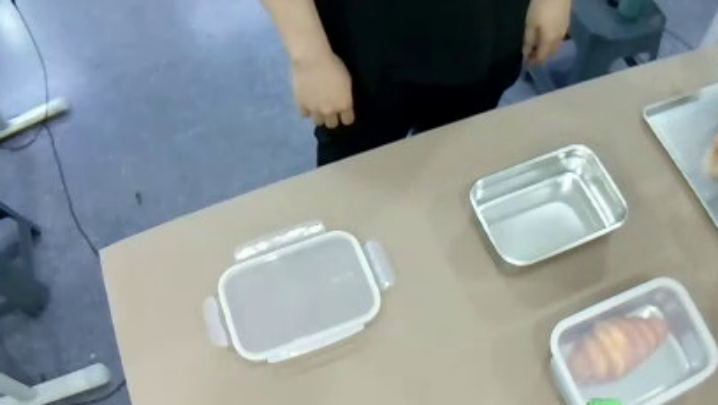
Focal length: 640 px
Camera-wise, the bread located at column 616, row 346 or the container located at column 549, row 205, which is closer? The bread
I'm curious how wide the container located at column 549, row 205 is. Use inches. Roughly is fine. 5in
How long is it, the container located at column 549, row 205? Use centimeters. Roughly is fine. 18cm
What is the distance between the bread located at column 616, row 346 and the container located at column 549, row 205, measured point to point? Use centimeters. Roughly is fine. 22cm
